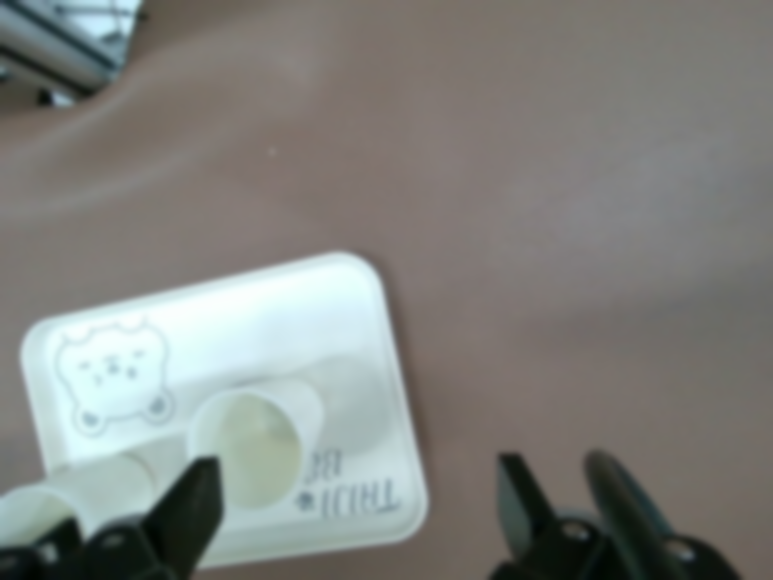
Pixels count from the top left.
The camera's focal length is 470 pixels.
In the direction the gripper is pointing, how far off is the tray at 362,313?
19.5 cm
